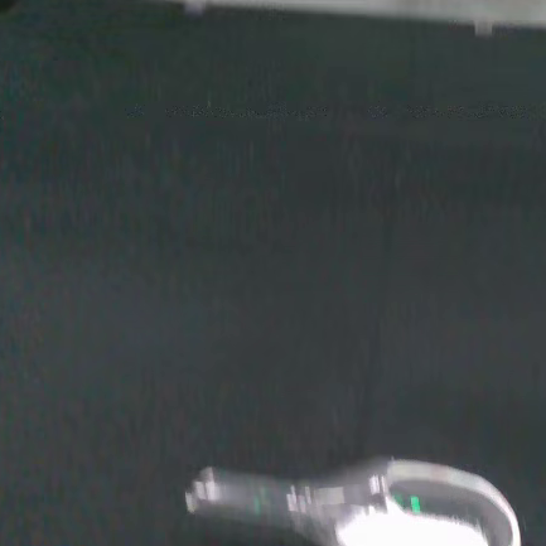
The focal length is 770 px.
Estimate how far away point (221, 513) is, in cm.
26.8
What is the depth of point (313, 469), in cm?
28.9
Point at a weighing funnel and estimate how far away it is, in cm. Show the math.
Pixel: (378, 522)
Edge pixels: (227, 521), (517, 521)
Span in pixels = 517 - 227 = 290 px
True span ~ 10.0 cm
Distance from the camera = focal length * true span / span in pixels = 770 * 10.0 / 290 = 26.6 cm
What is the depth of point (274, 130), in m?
0.550
